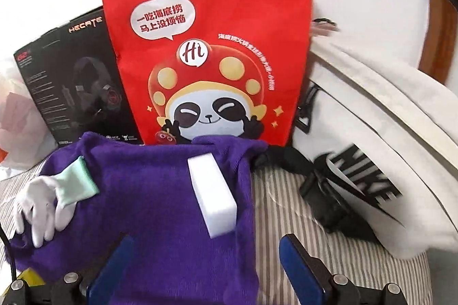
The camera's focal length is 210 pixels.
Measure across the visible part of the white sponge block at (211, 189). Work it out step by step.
Actual size ≈ 9.2 cm
Endpoints: (200, 155), (227, 232)
Apparent size = √((227 − 200)² + (232 − 155)²) = 82 px
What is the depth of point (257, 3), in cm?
15.0
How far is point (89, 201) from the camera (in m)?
0.271
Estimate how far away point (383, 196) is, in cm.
16.8
